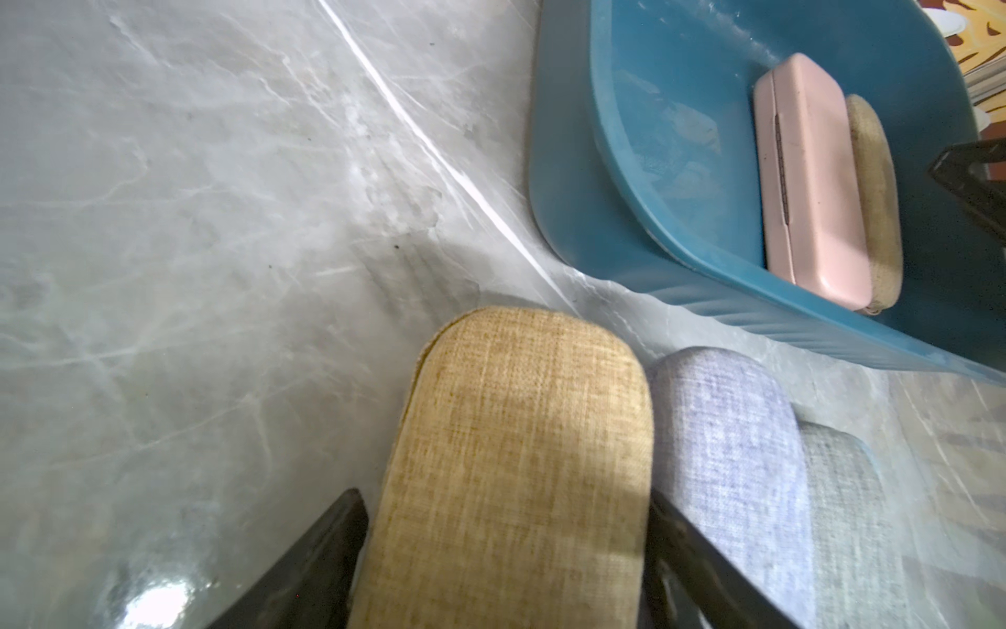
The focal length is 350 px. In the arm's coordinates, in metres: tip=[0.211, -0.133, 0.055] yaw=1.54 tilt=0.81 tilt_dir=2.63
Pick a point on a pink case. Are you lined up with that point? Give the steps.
Pink case: at (812, 215)
Spot straight below the gripper: (449, 477)
Gap right in the picture ≈ 0.216 m
Gap up in the picture ≈ 0.129 m
Picture right, in the arm's axes = (cos(yaw), sin(yaw)) = (cos(1.54), sin(1.54)) = (0.031, 1.000)
Picture up, in the arm's axes = (-sin(yaw), cos(yaw)) = (-1.000, 0.031)
Move = gap right × picture right + gap up × picture up = 0.216 × (0.031, 1.000) + 0.129 × (-1.000, 0.031) = (-0.122, 0.220) m
Goal = tip + move = (0.211, -0.133) + (-0.122, 0.220) = (0.089, 0.087) m
Distance to move = √((-0.122)² + 0.220²) = 0.252 m
Lined up (within 0.02 m)? 0.252 ≥ 0.02, so no
